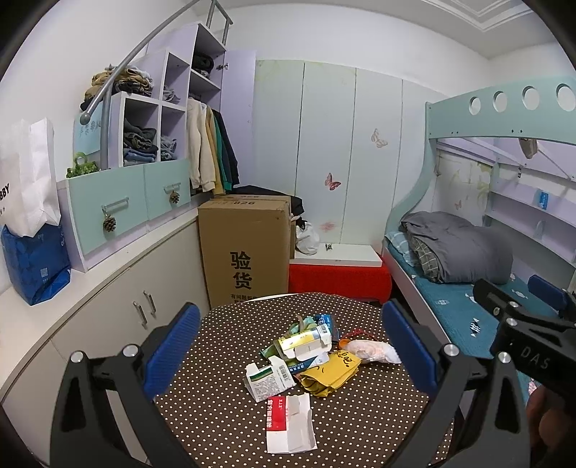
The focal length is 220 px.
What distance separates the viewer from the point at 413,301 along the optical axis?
116.6cm

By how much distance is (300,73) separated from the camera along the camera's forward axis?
1344 millimetres

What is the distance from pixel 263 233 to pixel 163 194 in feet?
1.686

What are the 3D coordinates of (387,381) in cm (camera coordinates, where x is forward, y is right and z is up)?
(32.2, 18.3, -26.5)

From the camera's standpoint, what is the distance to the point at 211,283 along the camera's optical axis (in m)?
1.183

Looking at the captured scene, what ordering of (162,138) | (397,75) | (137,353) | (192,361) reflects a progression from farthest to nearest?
(397,75), (162,138), (192,361), (137,353)

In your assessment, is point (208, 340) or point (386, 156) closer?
point (208, 340)

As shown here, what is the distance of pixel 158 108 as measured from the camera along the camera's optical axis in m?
0.735

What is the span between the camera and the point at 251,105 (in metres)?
1.406

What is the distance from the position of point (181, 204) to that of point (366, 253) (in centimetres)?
132.6

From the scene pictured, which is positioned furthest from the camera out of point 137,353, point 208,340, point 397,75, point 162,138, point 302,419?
point 397,75

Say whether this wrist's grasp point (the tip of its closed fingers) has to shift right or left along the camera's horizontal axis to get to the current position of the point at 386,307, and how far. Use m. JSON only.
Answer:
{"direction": "right", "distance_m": 0.051}

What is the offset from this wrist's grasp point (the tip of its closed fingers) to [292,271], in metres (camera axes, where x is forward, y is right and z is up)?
(1.376, 0.017, -0.185)

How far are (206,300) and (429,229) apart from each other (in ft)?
5.102

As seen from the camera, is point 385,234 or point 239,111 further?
point 385,234

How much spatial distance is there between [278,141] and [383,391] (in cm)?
163.1

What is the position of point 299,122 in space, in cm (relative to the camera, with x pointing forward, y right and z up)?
(149.0, 7.2, 88.3)

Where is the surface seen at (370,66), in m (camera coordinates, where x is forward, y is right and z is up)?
(1.267, 0.648, 1.385)

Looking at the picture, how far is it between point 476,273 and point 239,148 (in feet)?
6.219

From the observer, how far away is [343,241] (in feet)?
5.924

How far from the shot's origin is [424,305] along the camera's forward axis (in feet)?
3.363

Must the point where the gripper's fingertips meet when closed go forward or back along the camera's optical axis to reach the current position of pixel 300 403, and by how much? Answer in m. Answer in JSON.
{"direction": "forward", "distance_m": 0.147}

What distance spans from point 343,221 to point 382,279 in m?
0.555

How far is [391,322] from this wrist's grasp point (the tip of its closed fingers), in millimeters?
61

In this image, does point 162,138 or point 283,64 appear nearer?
point 162,138

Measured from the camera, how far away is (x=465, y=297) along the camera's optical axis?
97.0cm

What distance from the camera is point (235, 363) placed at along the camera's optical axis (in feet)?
1.218
